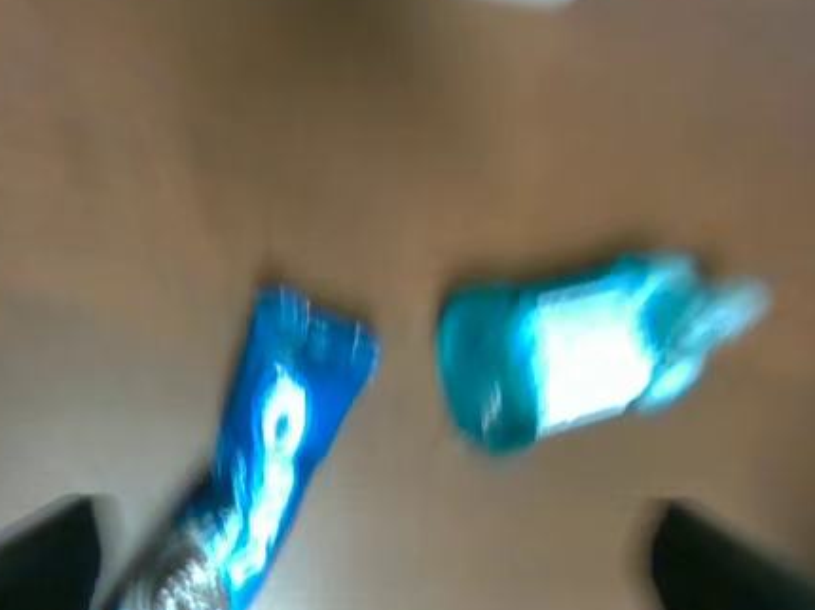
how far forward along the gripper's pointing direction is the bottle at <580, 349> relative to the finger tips roughly 0.196 m
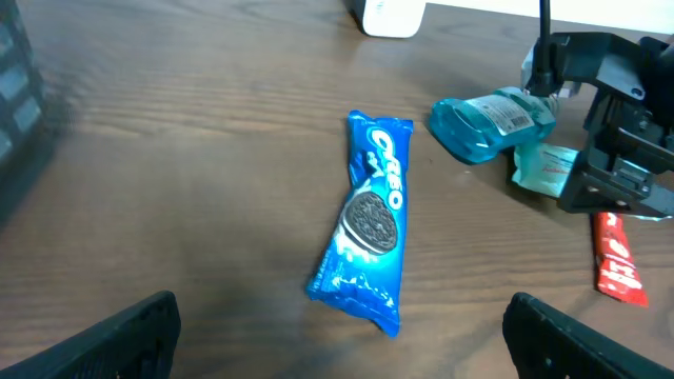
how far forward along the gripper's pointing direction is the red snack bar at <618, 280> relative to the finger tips roughly 0.144 m
